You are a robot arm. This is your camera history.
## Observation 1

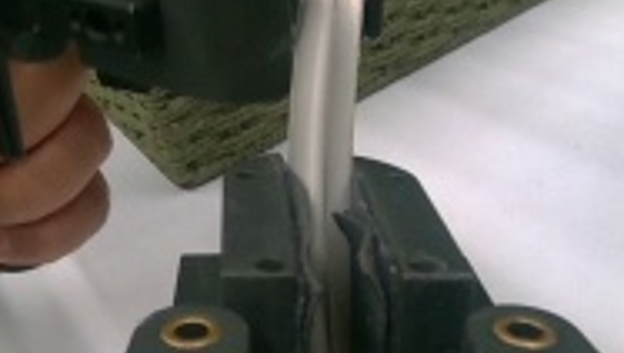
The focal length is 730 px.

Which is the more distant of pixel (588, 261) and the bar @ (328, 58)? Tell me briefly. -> pixel (588, 261)
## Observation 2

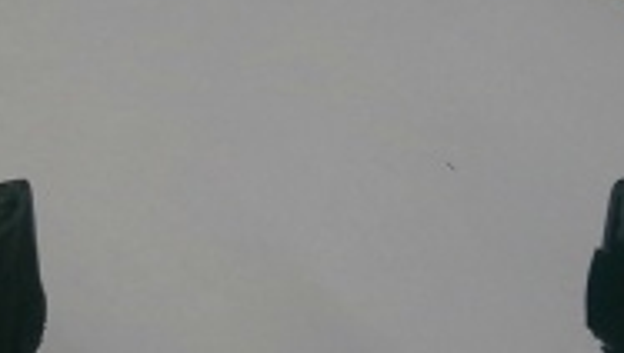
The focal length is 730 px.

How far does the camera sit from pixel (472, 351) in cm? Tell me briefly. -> About 20.0cm.
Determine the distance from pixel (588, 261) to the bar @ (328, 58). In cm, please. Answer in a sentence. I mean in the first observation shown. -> It's about 18.3cm.
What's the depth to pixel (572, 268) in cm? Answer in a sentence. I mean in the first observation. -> It's roughly 24.8cm from the lens.
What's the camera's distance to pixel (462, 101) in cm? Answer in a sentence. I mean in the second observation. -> Its depth is about 29.1cm.
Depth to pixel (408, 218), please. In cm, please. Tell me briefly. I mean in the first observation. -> Estimated at 8.6cm.
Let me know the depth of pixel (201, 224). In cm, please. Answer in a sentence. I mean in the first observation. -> It's about 30.6cm away.
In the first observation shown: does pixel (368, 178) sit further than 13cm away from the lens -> No.
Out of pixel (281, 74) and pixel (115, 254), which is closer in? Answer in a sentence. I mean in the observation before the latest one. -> It's pixel (281, 74).
